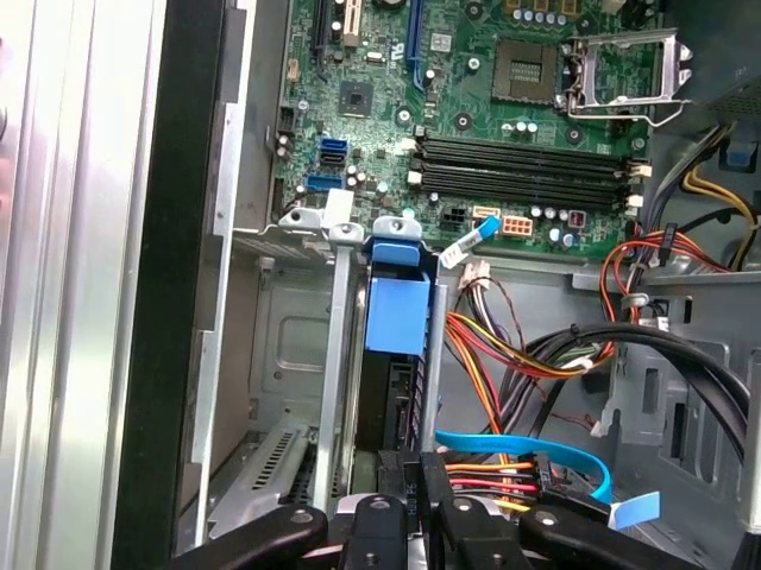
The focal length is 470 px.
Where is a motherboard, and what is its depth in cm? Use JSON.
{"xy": [421, 106], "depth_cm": 31.1}
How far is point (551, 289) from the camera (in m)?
0.325
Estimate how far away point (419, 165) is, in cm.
29.2
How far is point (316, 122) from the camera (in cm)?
30.7
